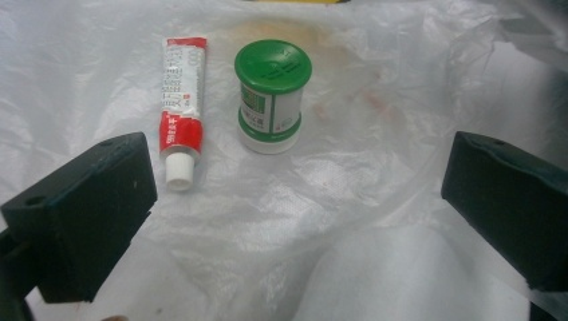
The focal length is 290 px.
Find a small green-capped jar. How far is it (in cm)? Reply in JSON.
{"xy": [272, 63], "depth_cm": 14.9}
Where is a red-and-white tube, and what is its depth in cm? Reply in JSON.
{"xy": [184, 50], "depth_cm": 21.0}
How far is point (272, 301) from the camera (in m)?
0.139
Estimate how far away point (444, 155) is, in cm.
19.5
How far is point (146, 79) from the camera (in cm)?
20.0
